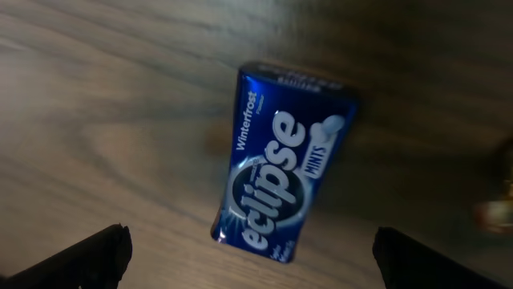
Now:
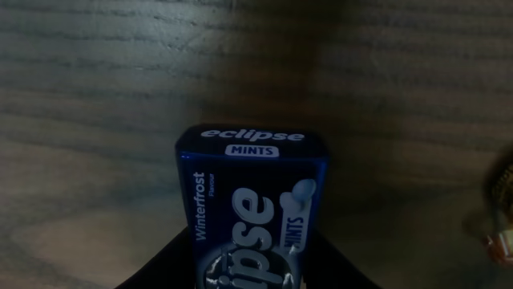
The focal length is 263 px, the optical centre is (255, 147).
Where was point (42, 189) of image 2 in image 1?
[112, 93]
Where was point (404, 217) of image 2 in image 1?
[409, 176]
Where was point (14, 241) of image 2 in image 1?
[83, 134]
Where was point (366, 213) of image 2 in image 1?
[377, 166]
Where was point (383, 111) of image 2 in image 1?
[413, 75]
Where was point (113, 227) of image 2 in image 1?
[162, 137]
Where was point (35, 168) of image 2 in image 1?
[111, 75]
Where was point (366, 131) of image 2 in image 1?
[394, 90]
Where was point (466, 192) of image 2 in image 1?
[469, 163]
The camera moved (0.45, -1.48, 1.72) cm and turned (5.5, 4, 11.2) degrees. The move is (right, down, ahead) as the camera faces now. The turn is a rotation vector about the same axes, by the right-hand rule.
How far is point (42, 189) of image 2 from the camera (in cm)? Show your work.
Match in image 1: (112, 93)
Lens distortion: small
Without the rotation = (112, 93) rotated by (-5.5, -4, -11.2) degrees = (83, 148)
Shift in x = 83 - 42 = 41 px
Pixels from centre = 83 - 255 = -172 px
Depth = (focal length * move right - pixels from centre * move ahead) / shift = (263 * 0.45 - (-172) * 1.72) / 41 = (118.35 - (-295.84)) / 41 = 414.19 / 41 = 10.1 cm
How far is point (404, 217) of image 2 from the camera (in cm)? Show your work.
Match in image 1: (409, 176)
Lens distortion: small
Without the rotation = (409, 176) rotated by (-5.5, -4, -11.2) degrees = (392, 172)
Shift in y = 172 - 217 = -45 px
Pixels from centre = 172 - 147 = 25 px
Depth = (focal length * move down - pixels from centre * move ahead) / shift = (263 * (-1.48) - 25 * 1.72) / (-45) = (-389.24 - 43) / (-45) = -432.24 / (-45) = 9.6 cm
